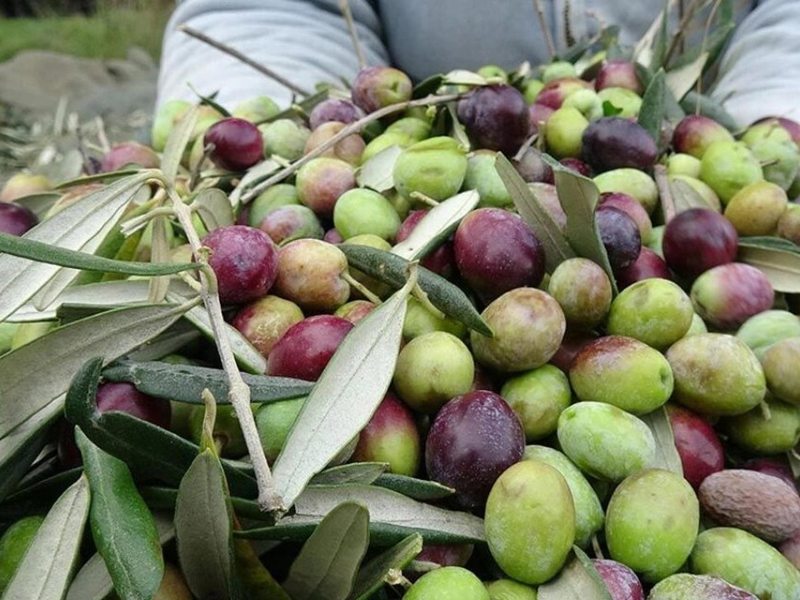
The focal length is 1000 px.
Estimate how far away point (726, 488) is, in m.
0.202
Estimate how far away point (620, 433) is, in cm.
19.4
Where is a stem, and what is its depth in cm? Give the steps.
Location: (227, 359)
Opposite edges: (170, 182), (276, 509)
Size in the image = √((276 − 170)² + (509 − 182)²) = 344 px
Actual size ≈ 6.2 cm
Distance from the camera = focal length × actual size ÷ size in the image = 1000 × 6.2 ÷ 344 = 18.0 cm
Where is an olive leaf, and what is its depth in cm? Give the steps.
Location: (382, 517)
Opposite edges: (241, 532), (482, 523)
Size in the image = √((482 − 241)² + (532 − 523)²) = 241 px
Actual size ≈ 4.4 cm
Distance from the camera = focal length × actual size ÷ size in the image = 1000 × 4.4 ÷ 241 = 18.3 cm
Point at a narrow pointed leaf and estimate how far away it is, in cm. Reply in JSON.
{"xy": [28, 272], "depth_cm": 20.0}
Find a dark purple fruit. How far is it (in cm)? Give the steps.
Location: (473, 445)
Opposite edges: (455, 500), (494, 393)
Size in the image = √((494 − 455)² + (500 − 393)²) = 114 px
Actual size ≈ 2.1 cm
Distance from the camera = focal length × actual size ÷ size in the image = 1000 × 2.1 ÷ 114 = 18.4 cm
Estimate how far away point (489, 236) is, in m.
0.220
